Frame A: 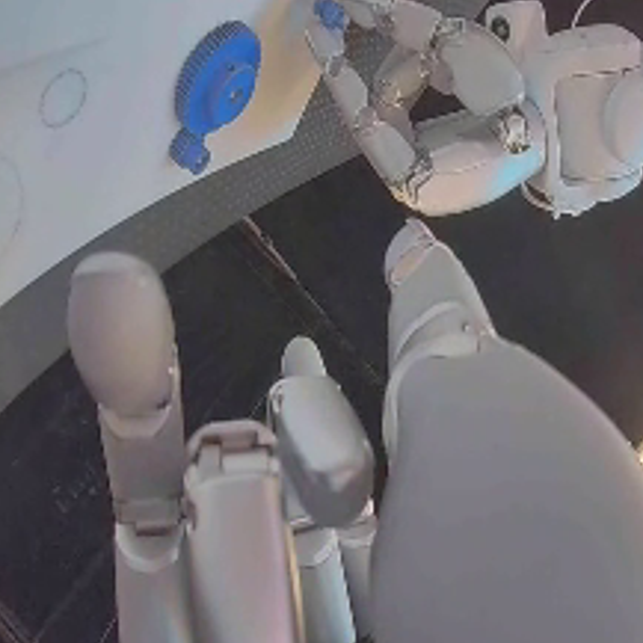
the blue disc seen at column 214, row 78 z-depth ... 8.8 inches
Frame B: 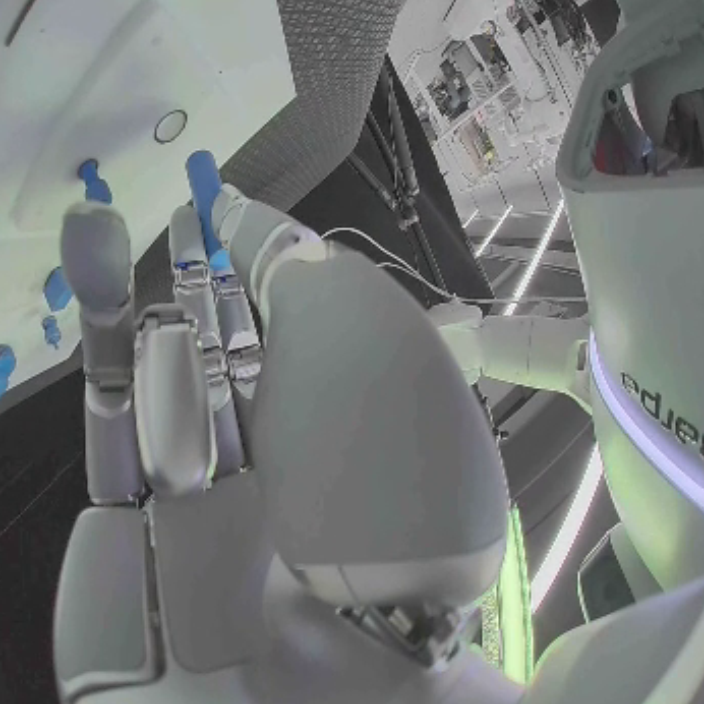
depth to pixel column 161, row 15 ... 2.1 inches
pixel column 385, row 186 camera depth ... 26.3 inches
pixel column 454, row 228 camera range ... 55.4 inches
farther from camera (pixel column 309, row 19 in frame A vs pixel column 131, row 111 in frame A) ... pixel column 309, row 19 in frame A
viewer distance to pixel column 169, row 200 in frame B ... 6.9 inches
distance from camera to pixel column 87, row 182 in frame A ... 8.2 inches
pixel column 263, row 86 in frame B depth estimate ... 5.9 inches
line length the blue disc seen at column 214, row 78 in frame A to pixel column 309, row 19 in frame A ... 4.0 inches
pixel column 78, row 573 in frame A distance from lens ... 23.0 inches
